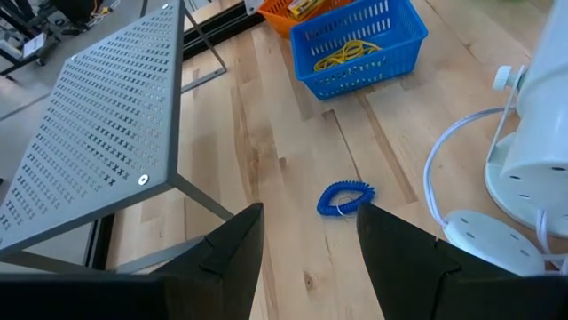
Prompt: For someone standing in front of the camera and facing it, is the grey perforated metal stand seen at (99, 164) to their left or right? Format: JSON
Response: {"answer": "right"}

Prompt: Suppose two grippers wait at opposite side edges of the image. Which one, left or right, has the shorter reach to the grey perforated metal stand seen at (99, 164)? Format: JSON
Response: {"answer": "left"}

